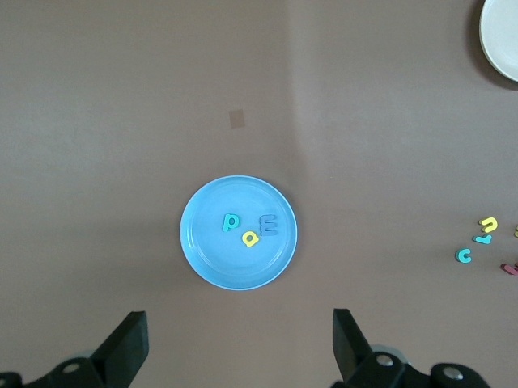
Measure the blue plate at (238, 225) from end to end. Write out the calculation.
True size ≈ 19.8 cm
Edges: (180, 232), (296, 232)
Apparent size = 296 - 180 = 116 px
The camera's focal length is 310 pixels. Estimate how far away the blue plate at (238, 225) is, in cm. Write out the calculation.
Depth = focal length * true size / apparent size = 310 * 19.8 / 116 = 52.9 cm
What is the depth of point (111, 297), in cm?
56.8
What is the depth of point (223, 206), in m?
0.54
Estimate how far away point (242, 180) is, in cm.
53.2
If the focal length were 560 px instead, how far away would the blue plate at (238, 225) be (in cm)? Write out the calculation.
Depth = focal length * true size / apparent size = 560 * 19.8 / 116 = 95.6 cm
